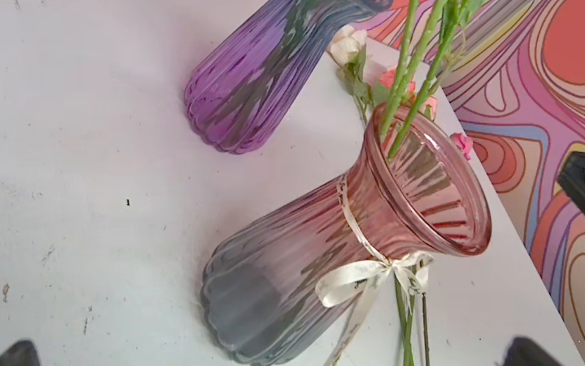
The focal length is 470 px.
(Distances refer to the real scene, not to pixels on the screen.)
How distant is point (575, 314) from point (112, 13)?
2.704ft

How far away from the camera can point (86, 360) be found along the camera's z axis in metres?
0.332

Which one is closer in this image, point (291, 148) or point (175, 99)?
point (175, 99)

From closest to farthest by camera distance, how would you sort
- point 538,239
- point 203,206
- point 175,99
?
point 203,206 → point 175,99 → point 538,239

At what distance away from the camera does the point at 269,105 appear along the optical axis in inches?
18.06

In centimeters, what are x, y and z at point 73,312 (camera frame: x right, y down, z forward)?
(-15.2, 8.1, 34.0)

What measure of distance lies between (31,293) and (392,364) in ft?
1.135

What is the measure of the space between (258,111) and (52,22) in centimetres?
21.9

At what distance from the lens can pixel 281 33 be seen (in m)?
0.409

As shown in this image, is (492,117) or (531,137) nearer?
(531,137)

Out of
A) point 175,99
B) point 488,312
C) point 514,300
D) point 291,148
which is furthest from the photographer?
point 514,300

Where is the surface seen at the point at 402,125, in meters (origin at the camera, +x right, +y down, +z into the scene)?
(0.073, -0.039, 0.320)

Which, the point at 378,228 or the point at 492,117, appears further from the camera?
the point at 492,117

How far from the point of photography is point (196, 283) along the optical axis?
410 mm

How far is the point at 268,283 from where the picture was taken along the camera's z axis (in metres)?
0.347

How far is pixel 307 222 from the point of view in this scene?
0.328 m

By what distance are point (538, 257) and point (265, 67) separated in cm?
67.9

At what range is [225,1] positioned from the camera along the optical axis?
25.39 inches

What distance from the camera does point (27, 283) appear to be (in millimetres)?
328

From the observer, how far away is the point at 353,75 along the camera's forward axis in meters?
0.743

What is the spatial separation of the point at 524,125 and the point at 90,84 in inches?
31.41

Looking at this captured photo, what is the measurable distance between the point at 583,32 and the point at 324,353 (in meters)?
0.742

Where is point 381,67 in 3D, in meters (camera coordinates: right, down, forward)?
(0.163, -0.204, 0.863)
